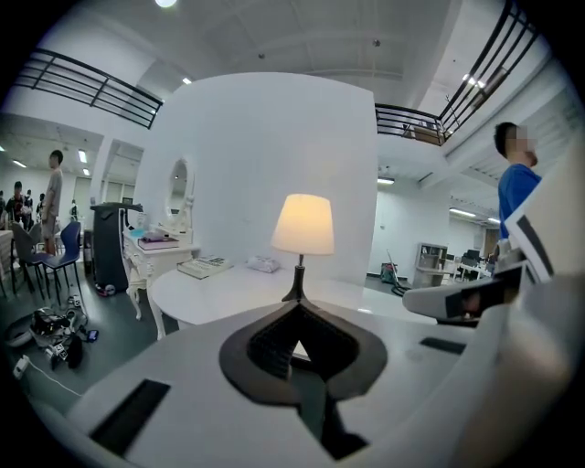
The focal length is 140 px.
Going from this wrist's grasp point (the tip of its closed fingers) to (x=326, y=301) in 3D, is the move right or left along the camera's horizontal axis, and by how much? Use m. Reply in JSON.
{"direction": "right", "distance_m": 0.115}

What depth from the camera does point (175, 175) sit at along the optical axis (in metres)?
1.173

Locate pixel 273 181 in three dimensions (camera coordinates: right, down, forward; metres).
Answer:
(-0.135, -0.329, 0.840)

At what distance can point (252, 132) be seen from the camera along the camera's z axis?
34.91 inches

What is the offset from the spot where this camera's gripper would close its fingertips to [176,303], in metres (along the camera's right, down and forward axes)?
(-0.366, 0.161, 0.207)

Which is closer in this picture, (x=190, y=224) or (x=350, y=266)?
(x=350, y=266)

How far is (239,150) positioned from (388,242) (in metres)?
3.626

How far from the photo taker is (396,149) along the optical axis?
191.9 cm

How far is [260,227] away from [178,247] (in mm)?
702

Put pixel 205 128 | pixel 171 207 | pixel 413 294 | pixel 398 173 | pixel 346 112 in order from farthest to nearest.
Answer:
pixel 398 173 > pixel 171 207 > pixel 205 128 > pixel 346 112 > pixel 413 294

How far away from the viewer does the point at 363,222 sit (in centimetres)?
70.1

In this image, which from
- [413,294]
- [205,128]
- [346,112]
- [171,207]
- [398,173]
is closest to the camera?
[413,294]

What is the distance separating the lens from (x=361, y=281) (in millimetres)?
701

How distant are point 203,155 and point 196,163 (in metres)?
0.099

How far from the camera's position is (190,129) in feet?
3.725

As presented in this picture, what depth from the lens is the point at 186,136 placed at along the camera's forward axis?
3.787 feet

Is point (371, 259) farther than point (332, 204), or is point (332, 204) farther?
point (371, 259)

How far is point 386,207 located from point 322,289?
11.224 feet

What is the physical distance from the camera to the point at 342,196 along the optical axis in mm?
728

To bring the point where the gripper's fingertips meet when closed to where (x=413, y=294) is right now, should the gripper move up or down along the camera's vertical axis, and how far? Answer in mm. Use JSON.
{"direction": "down", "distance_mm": 21}

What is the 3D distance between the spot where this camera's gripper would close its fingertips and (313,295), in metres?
0.473

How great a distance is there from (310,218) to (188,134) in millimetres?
1816

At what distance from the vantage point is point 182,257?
0.913 meters

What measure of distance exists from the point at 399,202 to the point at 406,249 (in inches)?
47.95

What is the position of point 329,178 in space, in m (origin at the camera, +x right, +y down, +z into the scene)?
(0.196, -0.311, 0.745)

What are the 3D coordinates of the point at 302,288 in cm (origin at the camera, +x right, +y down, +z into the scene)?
(2.4, 18.9, 45.5)
